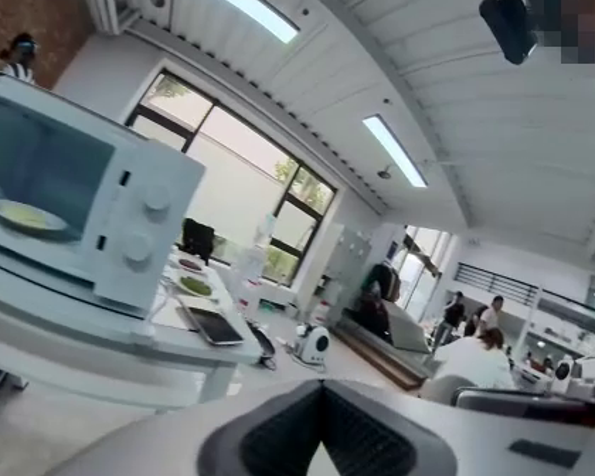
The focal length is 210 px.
From where the camera is, is the spot at pixel x=286, y=77 the more distant one compared to the spot at pixel x=432, y=218? -> no
Relative to the camera, is the spot at pixel x=286, y=309 farther off than the spot at pixel x=298, y=104? -> yes
Estimate the distance from the camera to the spot at pixel x=210, y=187. -> 2.76 m
The spot at pixel x=216, y=165: less than 5.6 m from camera? -> yes
The spot at pixel x=472, y=208: more than 1.4 m from the lens or not? -> yes
